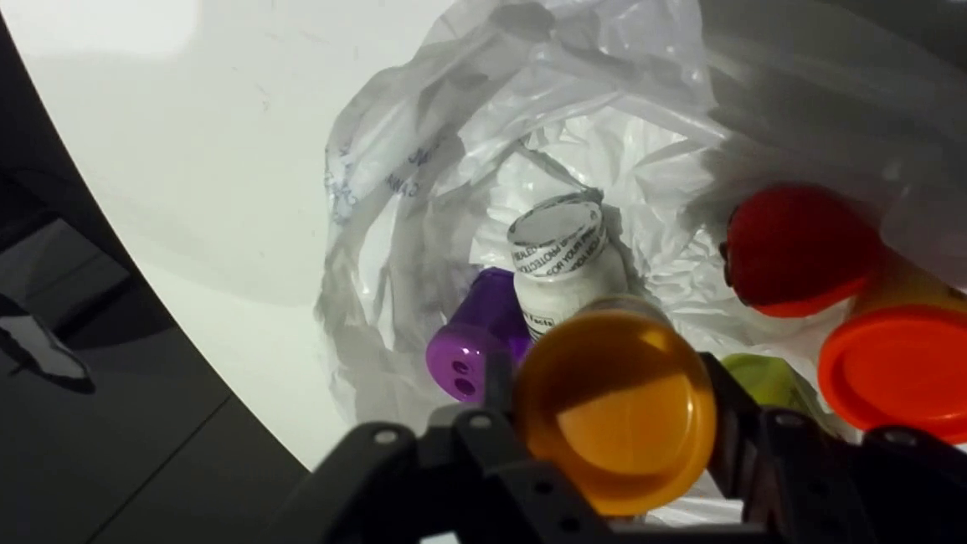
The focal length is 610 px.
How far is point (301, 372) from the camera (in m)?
0.492
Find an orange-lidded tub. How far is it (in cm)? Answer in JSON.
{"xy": [920, 377], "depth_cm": 18.4}
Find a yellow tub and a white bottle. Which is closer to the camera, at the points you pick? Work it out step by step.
Yellow tub: at (619, 418), depth ≈ 15.3 cm
White bottle: at (570, 276), depth ≈ 23.7 cm
Compare the depths: 15.3 < 23.7
Closer: yellow tub
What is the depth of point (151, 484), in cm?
204.4
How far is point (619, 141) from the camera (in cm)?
22.9
